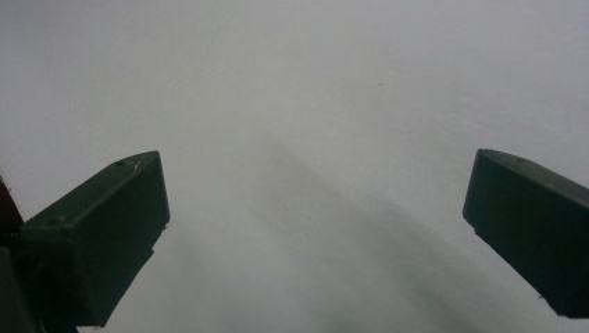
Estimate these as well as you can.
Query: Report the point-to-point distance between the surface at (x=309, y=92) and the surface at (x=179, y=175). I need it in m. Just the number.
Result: 0.087
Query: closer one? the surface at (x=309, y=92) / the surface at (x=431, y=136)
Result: surface at (x=431, y=136)
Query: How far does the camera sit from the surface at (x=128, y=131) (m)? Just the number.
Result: 0.190
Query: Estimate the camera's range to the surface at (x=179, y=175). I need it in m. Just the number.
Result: 0.168
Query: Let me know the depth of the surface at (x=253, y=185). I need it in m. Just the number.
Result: 0.157
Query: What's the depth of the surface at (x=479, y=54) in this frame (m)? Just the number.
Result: 0.159
